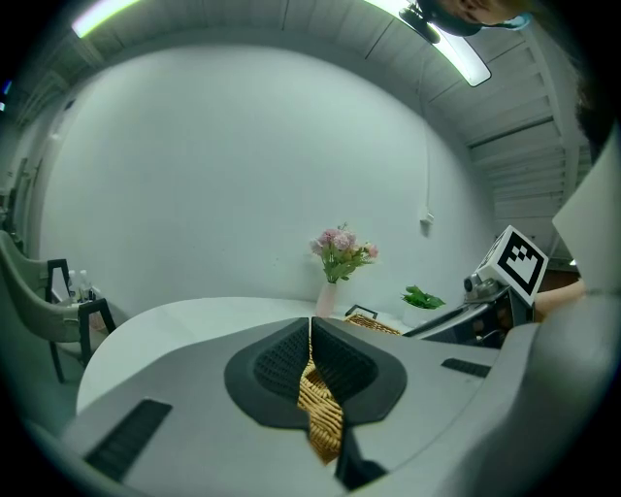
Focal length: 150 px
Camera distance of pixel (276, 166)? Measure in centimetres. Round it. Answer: Maybe 56 cm.
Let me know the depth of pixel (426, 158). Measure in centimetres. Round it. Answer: The camera is 79 cm from pixel (426, 158).
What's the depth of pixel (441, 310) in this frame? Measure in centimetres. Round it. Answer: Its depth is about 86 cm.
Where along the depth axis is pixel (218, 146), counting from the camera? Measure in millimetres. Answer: The camera is 495 mm from pixel (218, 146).
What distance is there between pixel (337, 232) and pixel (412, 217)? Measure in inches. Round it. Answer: 25 in
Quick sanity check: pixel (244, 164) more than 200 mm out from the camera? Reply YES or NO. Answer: YES.
